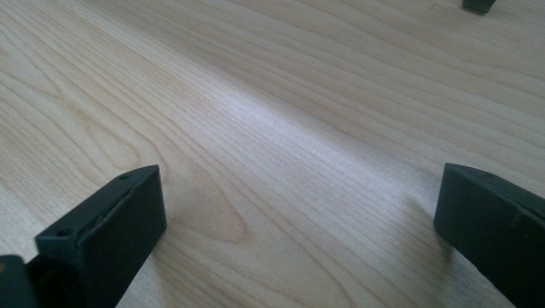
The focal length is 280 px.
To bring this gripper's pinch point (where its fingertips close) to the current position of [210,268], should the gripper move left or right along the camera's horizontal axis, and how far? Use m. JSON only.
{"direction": "left", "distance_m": 0.034}

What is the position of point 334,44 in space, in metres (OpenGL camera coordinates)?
(0.039, 0.068, -0.174)

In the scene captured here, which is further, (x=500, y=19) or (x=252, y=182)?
(x=500, y=19)

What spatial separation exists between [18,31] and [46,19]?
0.059ft

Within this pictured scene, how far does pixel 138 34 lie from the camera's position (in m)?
0.179

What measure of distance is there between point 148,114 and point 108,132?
22mm

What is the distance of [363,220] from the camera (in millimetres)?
120

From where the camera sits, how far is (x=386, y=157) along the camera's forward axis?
135mm

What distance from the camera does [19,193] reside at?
0.419 feet

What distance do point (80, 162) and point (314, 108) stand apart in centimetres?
12.0

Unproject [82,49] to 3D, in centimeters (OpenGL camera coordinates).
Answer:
(-11.8, 6.5, -17.3)

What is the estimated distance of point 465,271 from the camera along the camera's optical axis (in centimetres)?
9.3

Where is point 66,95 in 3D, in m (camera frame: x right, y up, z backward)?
(-0.115, 0.033, -0.156)

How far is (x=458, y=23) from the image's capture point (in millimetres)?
184

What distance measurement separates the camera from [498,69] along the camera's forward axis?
164 millimetres

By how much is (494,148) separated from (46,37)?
0.268m

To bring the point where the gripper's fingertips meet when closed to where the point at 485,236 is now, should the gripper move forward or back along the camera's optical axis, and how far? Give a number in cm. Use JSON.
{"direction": "back", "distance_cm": 3.9}

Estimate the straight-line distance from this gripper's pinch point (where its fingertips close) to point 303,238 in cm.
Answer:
2.9

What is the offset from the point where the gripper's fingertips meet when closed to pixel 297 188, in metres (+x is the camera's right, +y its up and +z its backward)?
(0.003, -0.009, -0.015)

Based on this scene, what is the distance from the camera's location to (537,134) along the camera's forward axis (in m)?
0.142

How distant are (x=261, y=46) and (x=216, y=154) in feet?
0.257

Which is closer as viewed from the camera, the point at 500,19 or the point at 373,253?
the point at 373,253

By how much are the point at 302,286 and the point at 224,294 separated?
0.100 feet

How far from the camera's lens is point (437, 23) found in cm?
18.4

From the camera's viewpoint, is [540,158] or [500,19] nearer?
[540,158]
